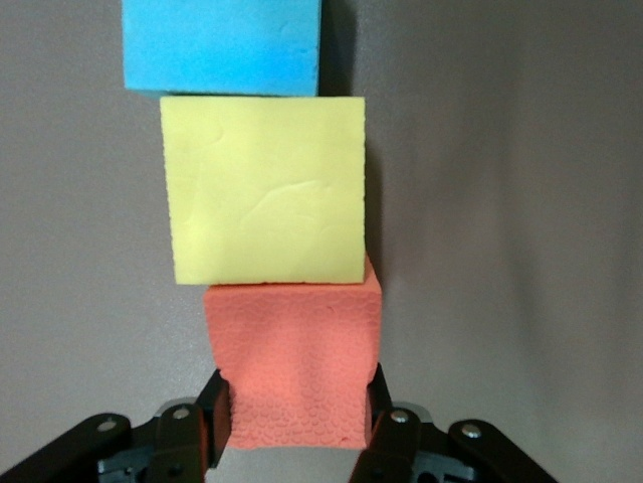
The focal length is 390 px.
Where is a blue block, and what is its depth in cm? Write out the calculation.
Location: (220, 45)
Opposite edges: (123, 48), (318, 48)
Apparent size = 318 − 123 = 195 px
Actual size ≈ 5.8 cm
Depth = focal length × actual size / apparent size = 390 × 5.8 / 195 = 11.6 cm
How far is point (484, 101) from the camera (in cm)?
18.2
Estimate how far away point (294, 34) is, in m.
0.116
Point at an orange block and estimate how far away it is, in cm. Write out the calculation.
Location: (294, 362)
Opposite edges: (224, 378), (378, 351)
Apparent size = √((378 − 224)² + (378 − 351)²) = 156 px
Actual size ≈ 5.5 cm
Depth = focal length × actual size / apparent size = 390 × 5.5 / 156 = 13.8 cm
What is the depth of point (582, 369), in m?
0.218
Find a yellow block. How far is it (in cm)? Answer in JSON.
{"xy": [265, 191], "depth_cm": 12.3}
